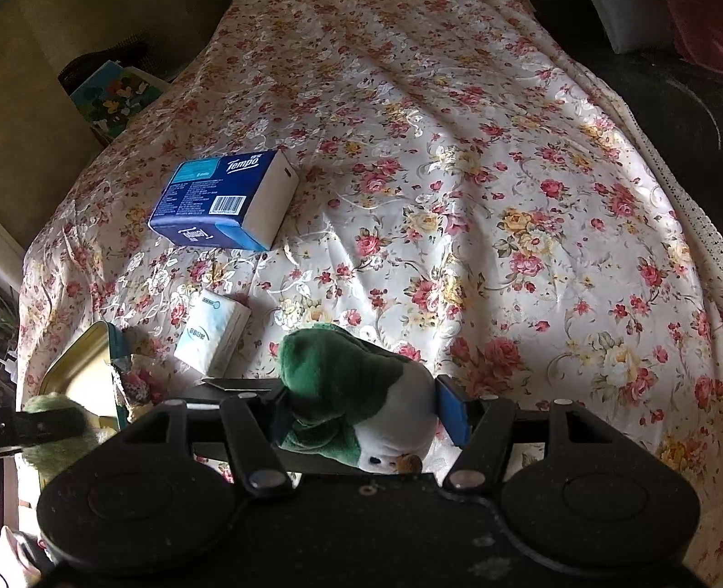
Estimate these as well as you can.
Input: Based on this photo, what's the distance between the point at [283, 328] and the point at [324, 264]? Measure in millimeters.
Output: ~67mm.
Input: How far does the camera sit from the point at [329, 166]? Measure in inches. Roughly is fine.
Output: ~14in.
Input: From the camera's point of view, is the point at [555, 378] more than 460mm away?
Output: No.
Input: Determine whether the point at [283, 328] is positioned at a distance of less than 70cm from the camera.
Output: Yes.
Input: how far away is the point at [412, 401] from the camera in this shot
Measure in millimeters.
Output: ~119mm.
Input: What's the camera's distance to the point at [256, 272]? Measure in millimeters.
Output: ~317mm.
